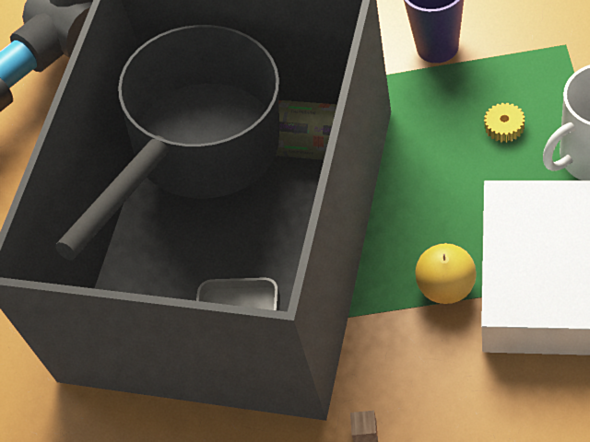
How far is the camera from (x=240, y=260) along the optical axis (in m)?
1.280

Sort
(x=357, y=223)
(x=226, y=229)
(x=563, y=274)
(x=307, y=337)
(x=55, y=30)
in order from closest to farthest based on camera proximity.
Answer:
(x=307, y=337) → (x=563, y=274) → (x=357, y=223) → (x=226, y=229) → (x=55, y=30)

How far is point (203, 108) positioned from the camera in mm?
1306

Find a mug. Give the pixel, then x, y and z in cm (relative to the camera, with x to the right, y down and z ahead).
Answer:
(573, 129), at (29.5, -9.7, 120.7)

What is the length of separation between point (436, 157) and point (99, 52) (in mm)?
400

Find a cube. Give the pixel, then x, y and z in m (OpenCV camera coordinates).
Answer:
(364, 426), at (0.069, 0.204, 1.129)

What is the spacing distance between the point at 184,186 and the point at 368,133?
0.206 meters

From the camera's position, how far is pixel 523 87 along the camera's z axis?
135.6cm

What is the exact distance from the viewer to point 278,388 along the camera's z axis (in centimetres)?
111.6

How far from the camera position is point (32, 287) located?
1.040m

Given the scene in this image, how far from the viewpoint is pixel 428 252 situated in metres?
1.192

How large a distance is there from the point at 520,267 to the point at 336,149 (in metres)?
0.234

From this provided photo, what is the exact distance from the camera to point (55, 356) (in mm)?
1171

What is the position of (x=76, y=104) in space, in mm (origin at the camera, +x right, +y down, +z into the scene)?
(-229, -123, 1198)

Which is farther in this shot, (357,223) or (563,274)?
(357,223)

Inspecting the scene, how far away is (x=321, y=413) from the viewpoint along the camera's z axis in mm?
1150

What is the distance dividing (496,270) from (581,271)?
8.4cm

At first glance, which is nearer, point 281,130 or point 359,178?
point 359,178

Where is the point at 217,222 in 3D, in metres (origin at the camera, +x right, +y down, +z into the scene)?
(-0.090, 0.002, 1.313)
